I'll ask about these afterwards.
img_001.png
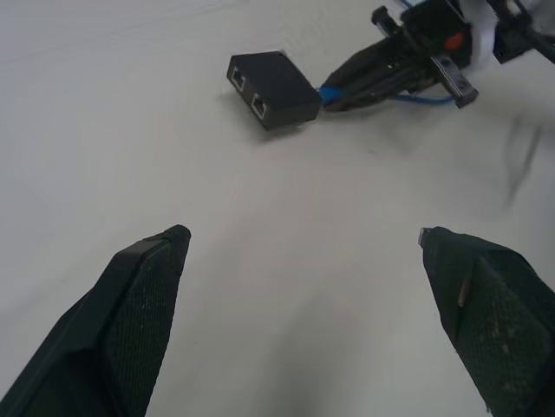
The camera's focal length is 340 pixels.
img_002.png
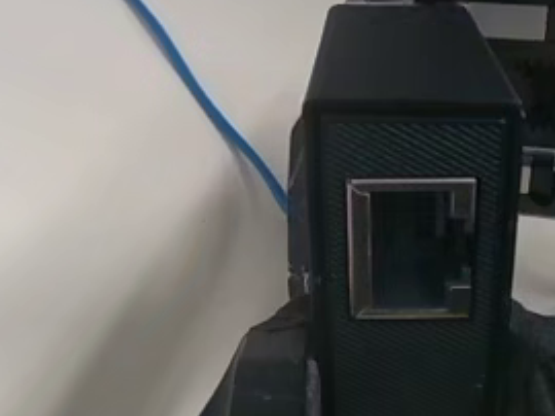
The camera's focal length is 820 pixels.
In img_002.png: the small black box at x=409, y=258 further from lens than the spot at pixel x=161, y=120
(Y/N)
N.
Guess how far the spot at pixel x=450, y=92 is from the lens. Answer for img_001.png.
226 millimetres.
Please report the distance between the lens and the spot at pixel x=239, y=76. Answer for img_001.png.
235 millimetres.
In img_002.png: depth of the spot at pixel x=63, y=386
235 millimetres.
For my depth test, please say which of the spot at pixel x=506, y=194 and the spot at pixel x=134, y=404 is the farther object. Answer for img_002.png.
The spot at pixel x=134, y=404.
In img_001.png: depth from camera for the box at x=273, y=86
232 millimetres.
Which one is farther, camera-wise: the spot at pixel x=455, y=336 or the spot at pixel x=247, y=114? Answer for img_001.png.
The spot at pixel x=247, y=114.
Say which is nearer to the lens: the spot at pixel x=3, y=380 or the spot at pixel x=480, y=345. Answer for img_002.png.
The spot at pixel x=480, y=345.
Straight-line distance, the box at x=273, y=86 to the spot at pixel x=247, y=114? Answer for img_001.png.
31 millimetres.
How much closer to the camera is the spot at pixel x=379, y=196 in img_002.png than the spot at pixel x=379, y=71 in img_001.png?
166 millimetres.
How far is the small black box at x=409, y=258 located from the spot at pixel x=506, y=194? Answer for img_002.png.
12 millimetres.
